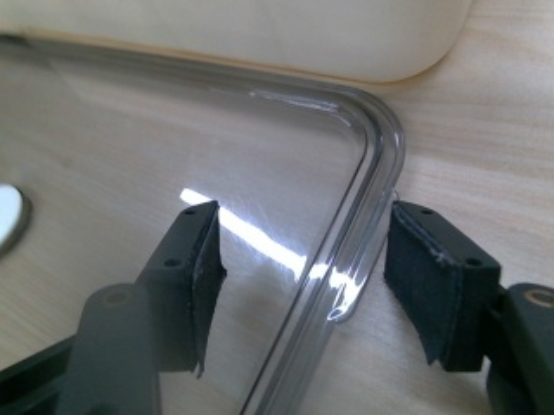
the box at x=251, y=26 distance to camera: 13.9 cm
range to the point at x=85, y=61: 20.5 cm
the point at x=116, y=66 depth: 19.4 cm
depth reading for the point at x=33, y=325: 13.5 cm
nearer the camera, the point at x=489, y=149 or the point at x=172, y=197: The point at x=489, y=149
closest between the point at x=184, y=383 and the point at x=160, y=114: The point at x=184, y=383
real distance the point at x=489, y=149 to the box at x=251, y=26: 9.3 cm
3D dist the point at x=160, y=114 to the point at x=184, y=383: 11.3 cm
